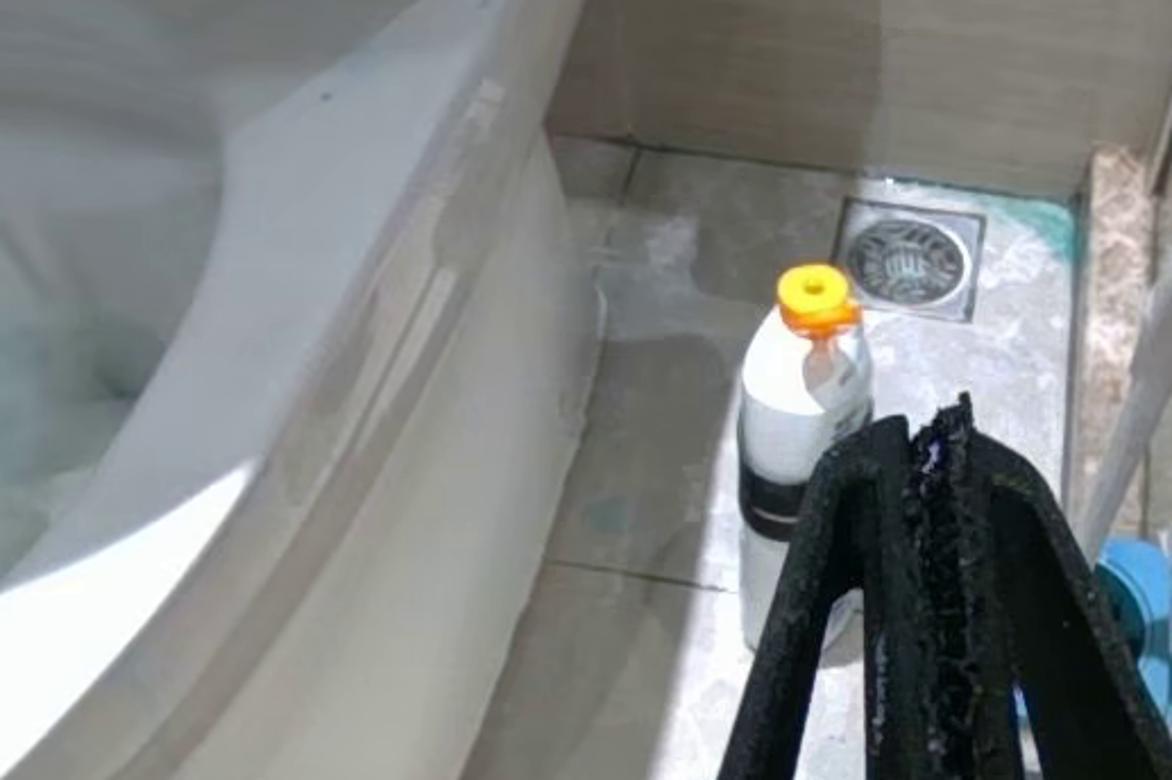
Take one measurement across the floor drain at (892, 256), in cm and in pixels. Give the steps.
Actual span ≈ 9.1 cm
Edges: (840, 249), (972, 268)
Span in pixels = sqrt((972 - 840)^2 + (268 - 249)^2) = 133 px
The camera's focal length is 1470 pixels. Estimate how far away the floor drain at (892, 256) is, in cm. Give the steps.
Distance from the camera = focal length * actual span / span in pixels = 1470 * 9.1 / 133 = 100.6 cm
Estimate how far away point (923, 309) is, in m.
0.971
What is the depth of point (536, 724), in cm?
80.4
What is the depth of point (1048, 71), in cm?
93.6
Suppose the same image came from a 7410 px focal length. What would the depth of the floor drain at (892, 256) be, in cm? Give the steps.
Distance from the camera = focal length * actual span / span in pixels = 7410 * 9.1 / 133 = 507.0 cm
